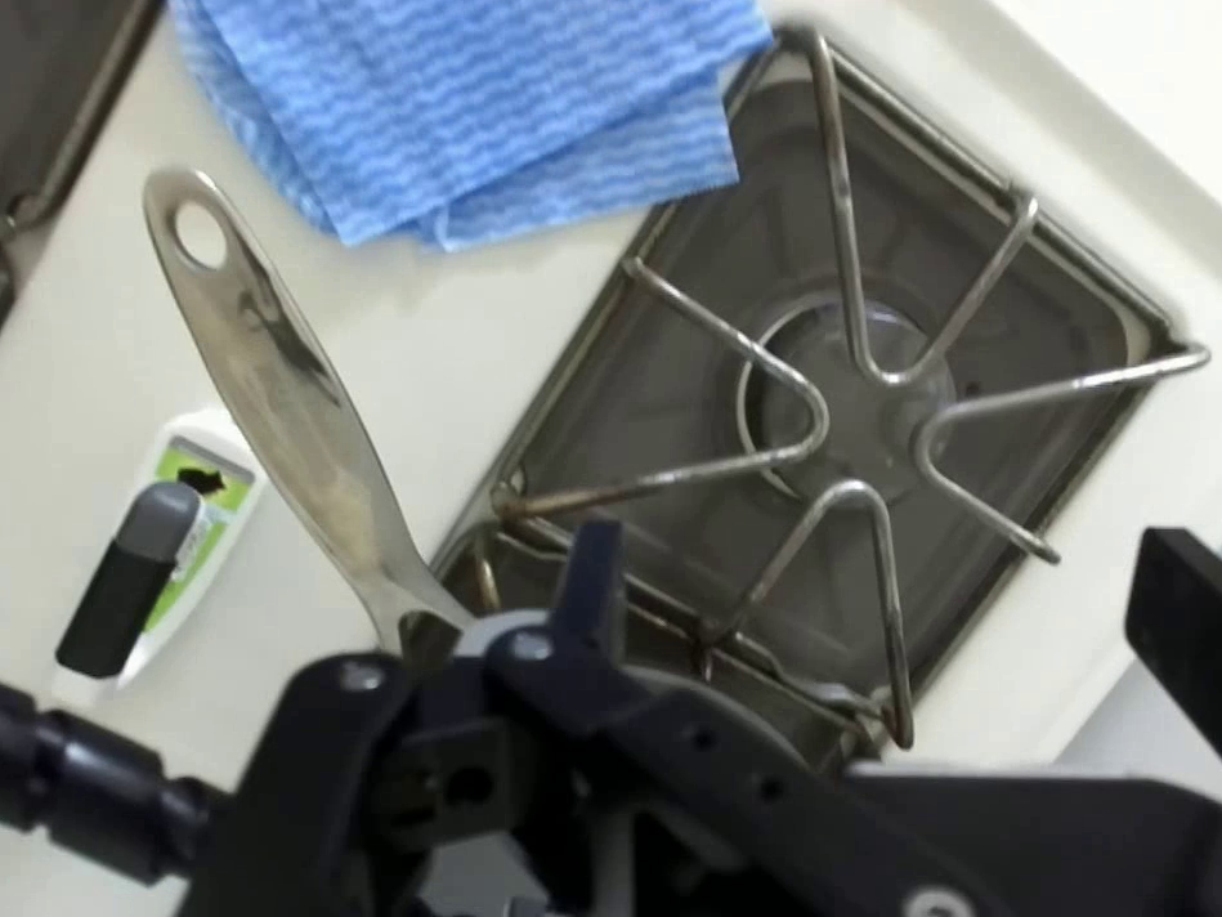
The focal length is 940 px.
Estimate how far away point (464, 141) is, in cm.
33.1
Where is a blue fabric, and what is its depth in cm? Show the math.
Pixel: (464, 116)
Endpoints: (223, 119), (724, 119)
Size in the image = 724 − 223 = 501 px
Actual size ≈ 17.0 cm
Distance from the camera = focal length × actual size ÷ size in the image = 940 × 17.0 ÷ 501 = 31.9 cm
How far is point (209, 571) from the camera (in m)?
0.339
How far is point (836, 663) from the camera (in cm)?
42.5
